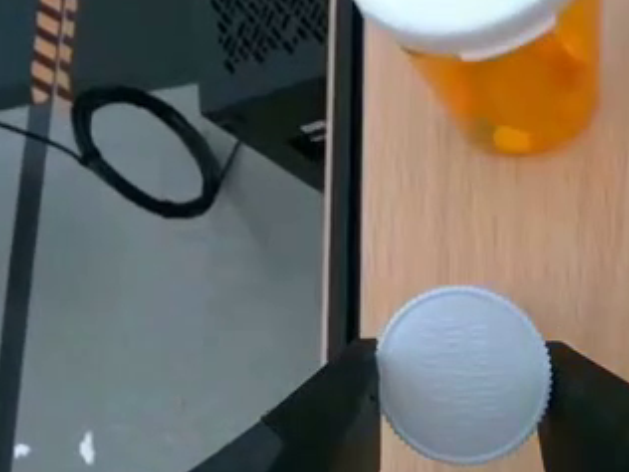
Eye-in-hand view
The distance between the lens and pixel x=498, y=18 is 0.10 metres.
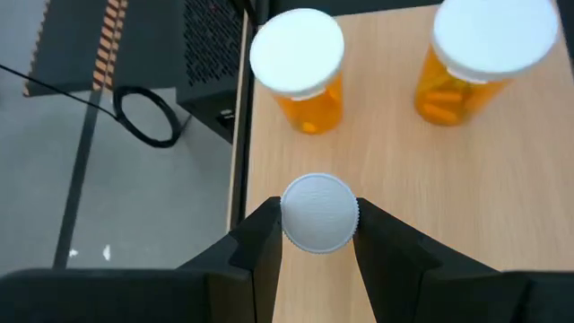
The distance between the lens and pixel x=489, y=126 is 0.17 metres.
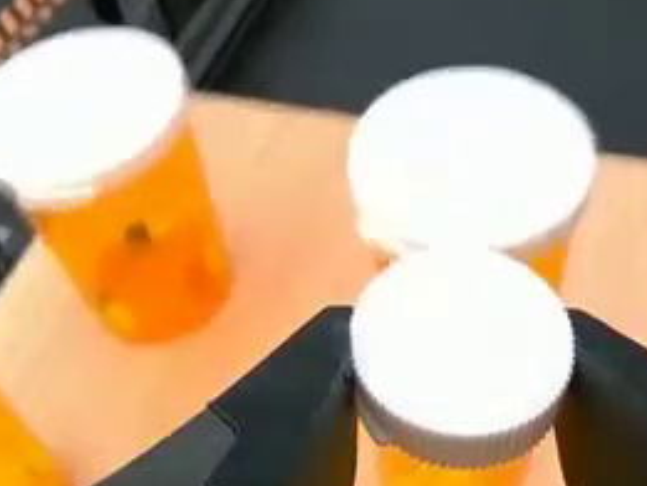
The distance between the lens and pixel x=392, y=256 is 0.14 metres.
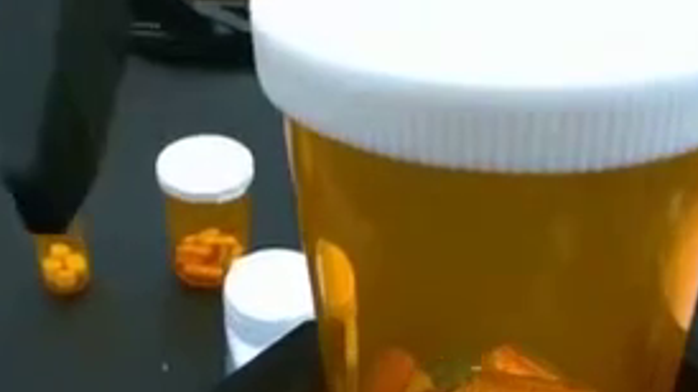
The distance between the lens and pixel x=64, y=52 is 0.10 metres.
